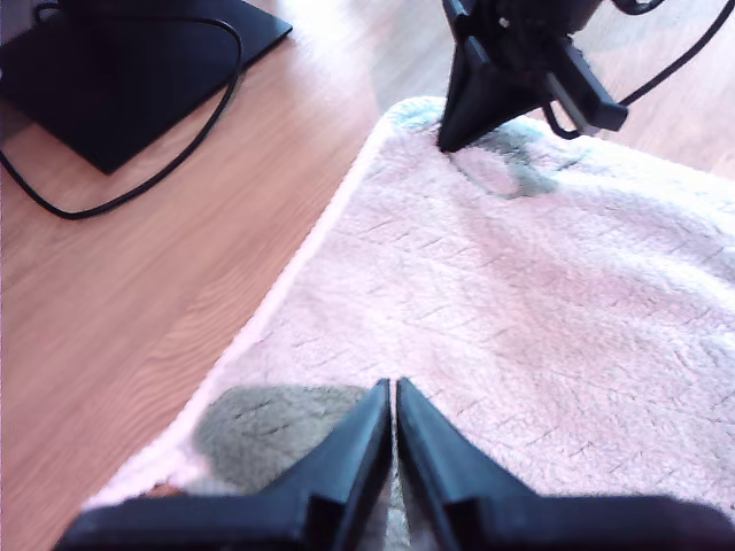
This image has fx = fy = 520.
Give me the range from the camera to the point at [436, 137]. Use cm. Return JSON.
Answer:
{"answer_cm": 34.0}
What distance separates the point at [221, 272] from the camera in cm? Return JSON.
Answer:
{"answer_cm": 29.7}
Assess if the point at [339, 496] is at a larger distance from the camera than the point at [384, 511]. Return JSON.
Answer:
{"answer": false}
